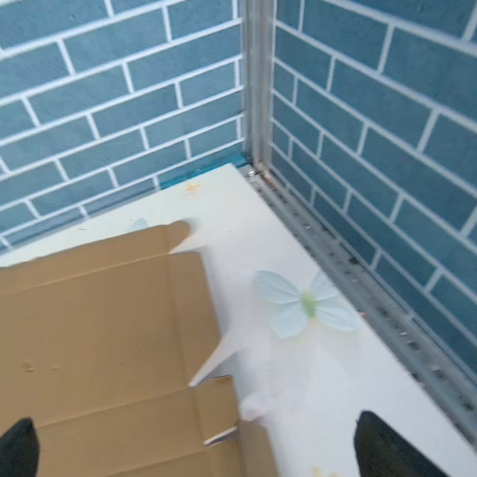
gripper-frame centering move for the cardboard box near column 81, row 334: 12 cm to the left and 16 cm down
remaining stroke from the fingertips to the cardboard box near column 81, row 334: 23 cm
